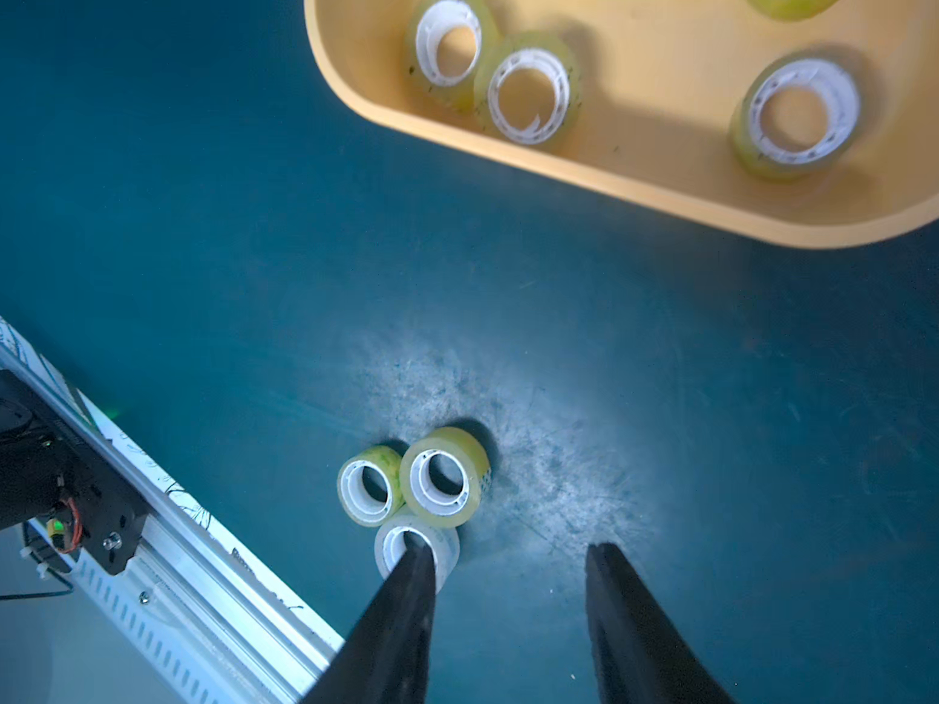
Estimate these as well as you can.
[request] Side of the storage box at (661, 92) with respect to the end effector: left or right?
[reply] right
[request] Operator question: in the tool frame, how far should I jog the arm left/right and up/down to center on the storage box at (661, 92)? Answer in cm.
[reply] 7.3 right, 10.4 up
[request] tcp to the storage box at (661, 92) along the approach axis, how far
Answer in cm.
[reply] 15.3
